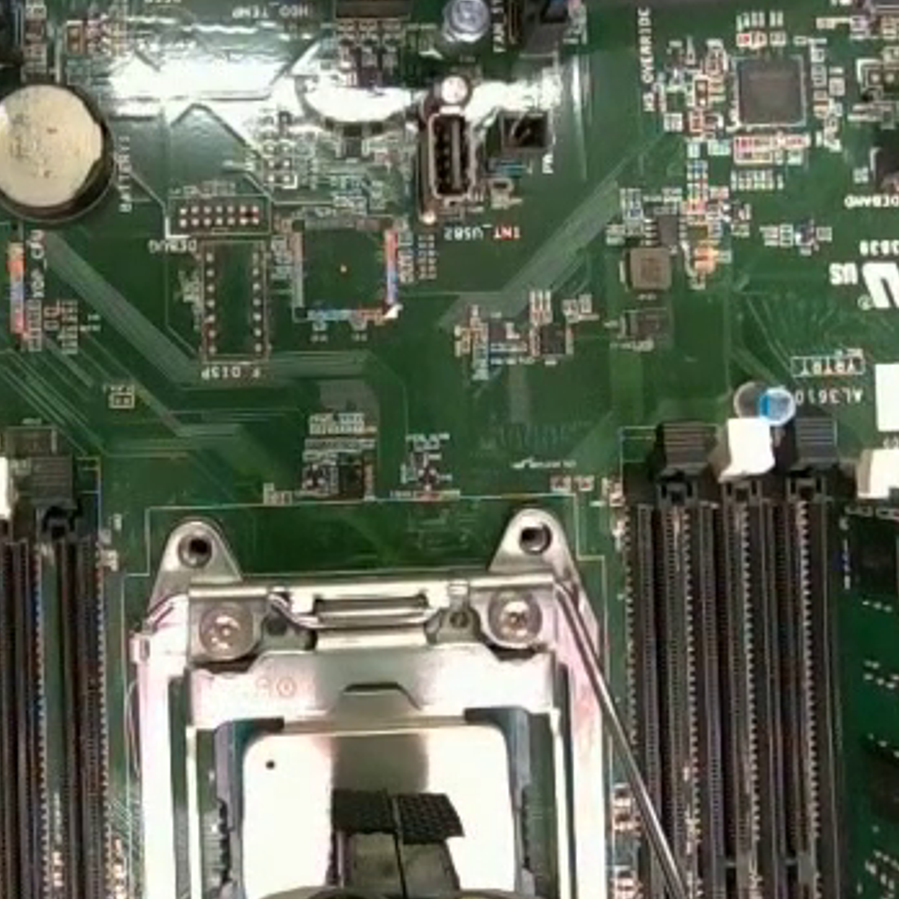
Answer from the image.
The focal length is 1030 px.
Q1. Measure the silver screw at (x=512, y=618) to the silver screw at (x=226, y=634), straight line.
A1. 4.6 centimeters

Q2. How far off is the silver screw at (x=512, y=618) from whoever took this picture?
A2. 16.4 centimeters

